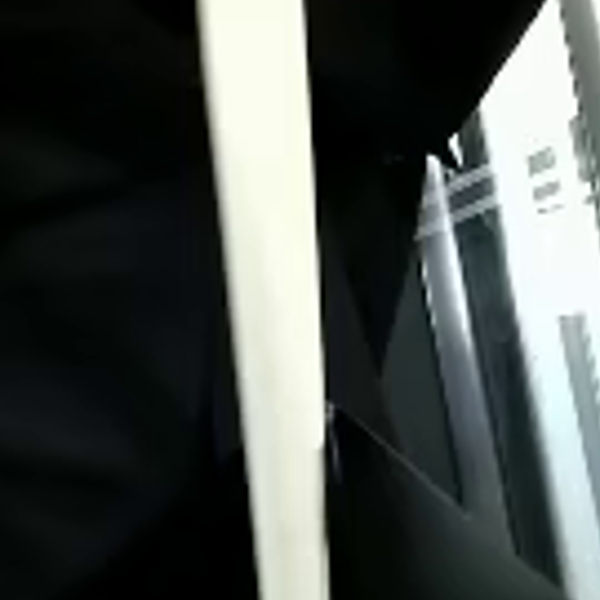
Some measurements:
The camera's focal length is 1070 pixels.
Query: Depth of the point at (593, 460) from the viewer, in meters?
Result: 0.318 m
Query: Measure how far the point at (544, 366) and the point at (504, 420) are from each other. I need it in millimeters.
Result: 20 mm
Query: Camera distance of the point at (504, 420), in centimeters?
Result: 31.5 cm
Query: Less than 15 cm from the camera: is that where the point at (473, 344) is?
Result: no
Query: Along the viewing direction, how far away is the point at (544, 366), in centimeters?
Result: 31.8 cm
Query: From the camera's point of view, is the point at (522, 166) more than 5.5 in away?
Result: yes
